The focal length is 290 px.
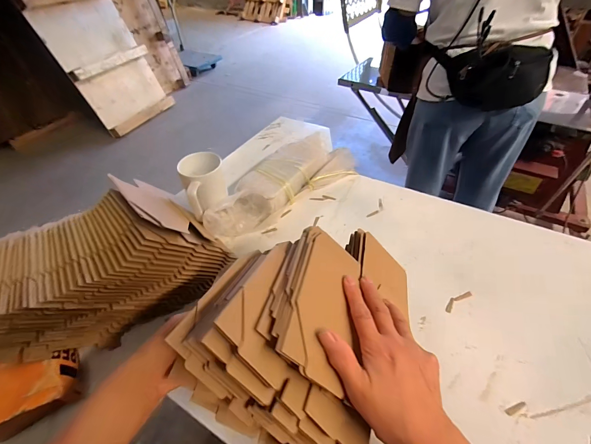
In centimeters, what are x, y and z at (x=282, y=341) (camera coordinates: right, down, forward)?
(-1.2, 10.6, 25.5)

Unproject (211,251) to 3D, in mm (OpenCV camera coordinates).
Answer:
(-148, 53, 508)

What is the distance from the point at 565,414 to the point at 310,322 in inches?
15.09

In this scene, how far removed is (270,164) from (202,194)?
7.36 inches

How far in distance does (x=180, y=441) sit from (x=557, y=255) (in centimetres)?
122.0

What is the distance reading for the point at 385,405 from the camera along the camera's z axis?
0.840 feet

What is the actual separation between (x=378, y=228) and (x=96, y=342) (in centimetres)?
54.5

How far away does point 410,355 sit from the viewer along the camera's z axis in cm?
28.6

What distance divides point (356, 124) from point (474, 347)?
7.730 ft

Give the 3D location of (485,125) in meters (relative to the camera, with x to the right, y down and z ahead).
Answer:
(0.591, -0.299, 0.898)

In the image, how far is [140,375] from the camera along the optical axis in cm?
29.5

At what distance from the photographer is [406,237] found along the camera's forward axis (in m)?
0.602

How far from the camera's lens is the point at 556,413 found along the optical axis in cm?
37.7

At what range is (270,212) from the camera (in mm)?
629

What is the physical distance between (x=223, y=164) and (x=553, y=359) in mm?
814

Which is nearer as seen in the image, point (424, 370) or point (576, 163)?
point (424, 370)

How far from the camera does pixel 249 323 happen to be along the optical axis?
0.269 meters

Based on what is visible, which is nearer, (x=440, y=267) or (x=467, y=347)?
(x=467, y=347)

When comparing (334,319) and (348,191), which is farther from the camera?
(348,191)

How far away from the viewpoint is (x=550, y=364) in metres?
0.421

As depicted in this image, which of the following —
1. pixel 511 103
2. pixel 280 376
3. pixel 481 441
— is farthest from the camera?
pixel 511 103

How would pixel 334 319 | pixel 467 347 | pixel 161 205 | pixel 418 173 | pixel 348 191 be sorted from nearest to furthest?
1. pixel 334 319
2. pixel 467 347
3. pixel 161 205
4. pixel 348 191
5. pixel 418 173

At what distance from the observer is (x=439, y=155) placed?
1018mm
